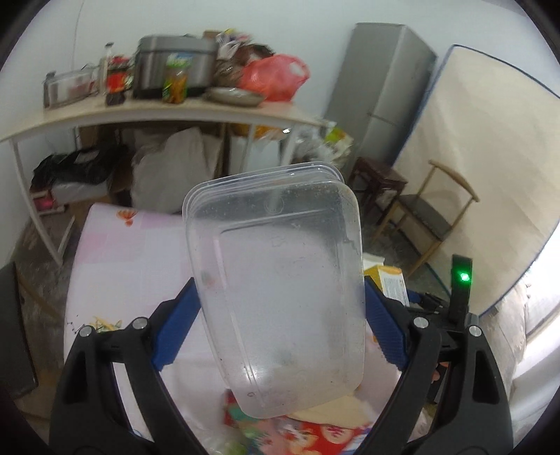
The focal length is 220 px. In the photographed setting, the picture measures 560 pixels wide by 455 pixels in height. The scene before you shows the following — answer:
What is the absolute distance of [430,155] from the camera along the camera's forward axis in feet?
4.410

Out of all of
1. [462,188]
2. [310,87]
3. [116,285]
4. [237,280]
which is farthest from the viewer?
[310,87]

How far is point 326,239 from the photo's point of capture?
0.362 feet

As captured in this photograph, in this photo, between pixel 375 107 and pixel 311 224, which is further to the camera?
pixel 375 107

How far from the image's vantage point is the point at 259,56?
1194mm

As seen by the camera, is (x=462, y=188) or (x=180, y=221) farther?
(x=462, y=188)

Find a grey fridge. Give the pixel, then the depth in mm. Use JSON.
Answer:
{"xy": [385, 87], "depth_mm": 1252}

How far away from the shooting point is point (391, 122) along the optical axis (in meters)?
1.487

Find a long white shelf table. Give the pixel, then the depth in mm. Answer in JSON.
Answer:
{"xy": [157, 115], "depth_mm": 456}

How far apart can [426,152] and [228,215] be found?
1830 millimetres

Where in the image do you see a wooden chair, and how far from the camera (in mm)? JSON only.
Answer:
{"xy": [426, 220], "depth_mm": 1042}

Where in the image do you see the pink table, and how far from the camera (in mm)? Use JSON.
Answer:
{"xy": [133, 252], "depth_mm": 381}

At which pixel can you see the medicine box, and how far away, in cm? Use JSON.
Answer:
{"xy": [389, 279], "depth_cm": 28.6}

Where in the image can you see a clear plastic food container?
(280, 279)

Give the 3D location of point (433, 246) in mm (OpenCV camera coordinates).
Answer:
(845, 130, 972)

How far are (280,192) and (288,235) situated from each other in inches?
0.87

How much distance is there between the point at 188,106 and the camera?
44.5 cm

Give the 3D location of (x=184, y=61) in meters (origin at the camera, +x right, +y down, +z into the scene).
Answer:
(-0.259, -0.432, 0.409)

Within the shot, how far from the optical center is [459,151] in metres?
1.101

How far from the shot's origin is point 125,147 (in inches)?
31.81

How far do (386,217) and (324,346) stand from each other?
1326 mm

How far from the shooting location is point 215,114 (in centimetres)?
51.8

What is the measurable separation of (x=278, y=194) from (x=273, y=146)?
1529 mm
